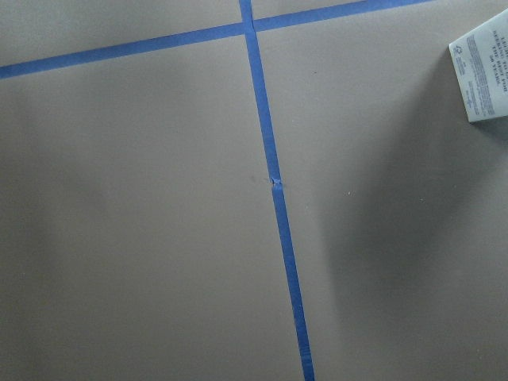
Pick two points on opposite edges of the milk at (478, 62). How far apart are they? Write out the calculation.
Real size ~ 7.6 cm
Opposite edges: (478, 26), (478, 121)
Apparent size = 121 - 26 = 95 px
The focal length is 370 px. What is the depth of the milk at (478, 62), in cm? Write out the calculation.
Distance = focal length * real size / apparent size = 370 * 7.6 / 95 = 29.6 cm
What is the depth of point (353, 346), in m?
0.34
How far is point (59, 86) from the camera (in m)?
0.32
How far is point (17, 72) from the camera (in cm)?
31.6
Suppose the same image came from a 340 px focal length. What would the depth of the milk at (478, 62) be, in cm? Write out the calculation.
Distance = focal length * real size / apparent size = 340 * 7.6 / 95 = 27.2 cm
